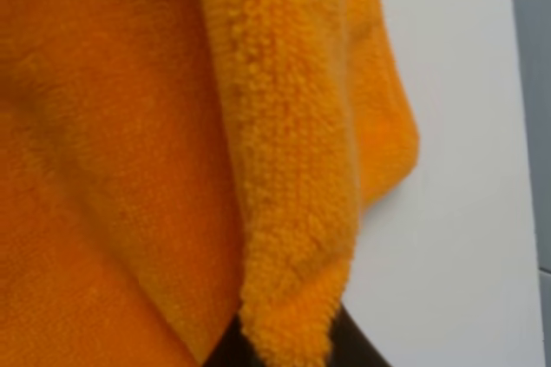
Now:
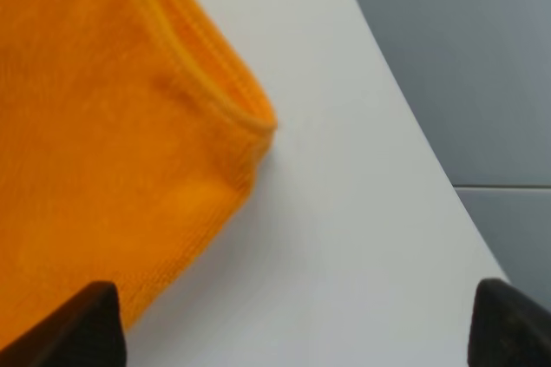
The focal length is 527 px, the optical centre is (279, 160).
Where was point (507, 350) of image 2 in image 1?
on the gripper
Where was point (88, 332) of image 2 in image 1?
on the gripper
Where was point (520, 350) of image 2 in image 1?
on the gripper
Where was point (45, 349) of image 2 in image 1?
on the gripper
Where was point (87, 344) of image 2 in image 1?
on the gripper
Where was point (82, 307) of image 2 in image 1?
on the gripper
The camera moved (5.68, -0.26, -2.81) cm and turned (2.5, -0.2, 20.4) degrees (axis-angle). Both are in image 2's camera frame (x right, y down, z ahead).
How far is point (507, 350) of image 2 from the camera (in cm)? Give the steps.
In image 1: it moves with the camera, so can't triangulate
Depth: about 10.0 cm
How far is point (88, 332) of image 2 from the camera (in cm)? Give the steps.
In image 1: it moves with the camera, so can't triangulate
Depth: about 10.0 cm
